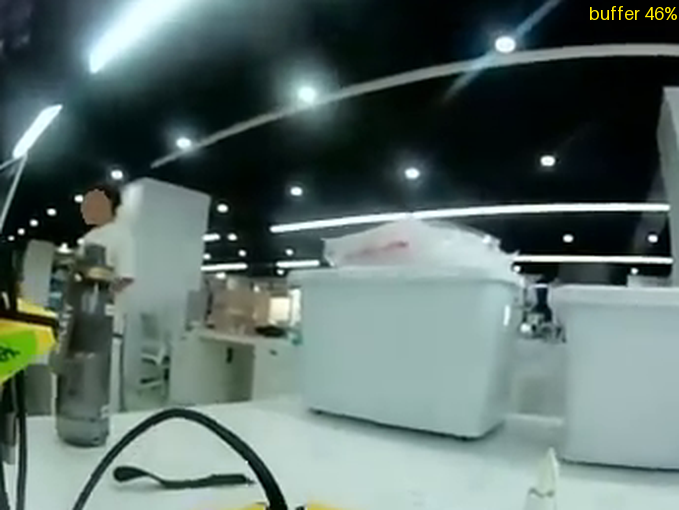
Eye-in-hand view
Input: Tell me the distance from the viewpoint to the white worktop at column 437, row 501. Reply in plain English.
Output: Roughly 36 cm.
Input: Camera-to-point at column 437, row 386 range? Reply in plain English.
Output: The depth is 64 cm.
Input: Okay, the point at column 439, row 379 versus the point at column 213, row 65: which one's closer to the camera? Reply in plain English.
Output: Pretty sure it's the point at column 439, row 379.
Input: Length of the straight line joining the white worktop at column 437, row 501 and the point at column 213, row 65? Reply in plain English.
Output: Around 352 cm.
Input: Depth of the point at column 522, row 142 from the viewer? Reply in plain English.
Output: Estimated at 377 cm.
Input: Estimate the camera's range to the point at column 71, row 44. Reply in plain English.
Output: Roughly 55 cm from the viewpoint.
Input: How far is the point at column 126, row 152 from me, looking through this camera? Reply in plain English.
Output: Somewhere near 448 cm.
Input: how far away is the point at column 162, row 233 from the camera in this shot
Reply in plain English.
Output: It's about 482 cm away.
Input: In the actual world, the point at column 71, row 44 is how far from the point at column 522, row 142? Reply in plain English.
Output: 402 cm or so.
